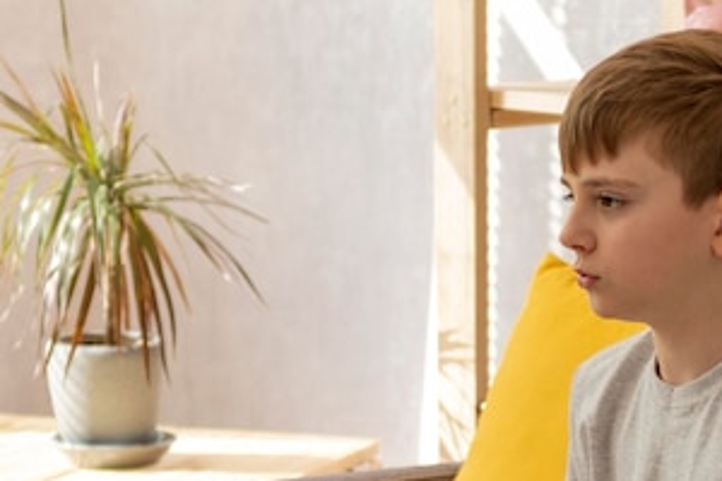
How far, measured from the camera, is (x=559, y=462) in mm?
2349

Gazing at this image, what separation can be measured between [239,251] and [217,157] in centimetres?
17

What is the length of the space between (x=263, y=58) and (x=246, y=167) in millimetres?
185

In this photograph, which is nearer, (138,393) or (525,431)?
(525,431)

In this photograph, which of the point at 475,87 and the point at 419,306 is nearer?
the point at 475,87

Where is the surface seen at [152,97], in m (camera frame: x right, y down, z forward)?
(-0.36, -0.25, 3.82)

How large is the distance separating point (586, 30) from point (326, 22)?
1.95ft

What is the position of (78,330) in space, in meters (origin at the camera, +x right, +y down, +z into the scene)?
(-0.38, 0.12, 2.97)

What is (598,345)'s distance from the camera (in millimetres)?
2389

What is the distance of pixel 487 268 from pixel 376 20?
644 millimetres

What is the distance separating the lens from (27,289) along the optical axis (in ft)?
12.6

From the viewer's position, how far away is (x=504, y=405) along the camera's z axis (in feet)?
8.01

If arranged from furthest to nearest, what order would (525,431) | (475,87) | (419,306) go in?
1. (419,306)
2. (475,87)
3. (525,431)

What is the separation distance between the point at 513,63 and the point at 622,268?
1.58 meters

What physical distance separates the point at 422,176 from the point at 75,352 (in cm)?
68

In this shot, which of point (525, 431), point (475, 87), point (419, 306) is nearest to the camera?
point (525, 431)

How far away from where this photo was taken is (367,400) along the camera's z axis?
353 cm

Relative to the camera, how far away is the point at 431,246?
340cm

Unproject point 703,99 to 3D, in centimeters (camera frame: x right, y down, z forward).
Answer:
(26, -11, 166)

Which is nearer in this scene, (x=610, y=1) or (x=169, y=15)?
(x=610, y=1)

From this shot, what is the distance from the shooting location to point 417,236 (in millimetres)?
3417

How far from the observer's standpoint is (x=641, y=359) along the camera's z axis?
180cm

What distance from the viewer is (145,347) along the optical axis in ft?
9.86
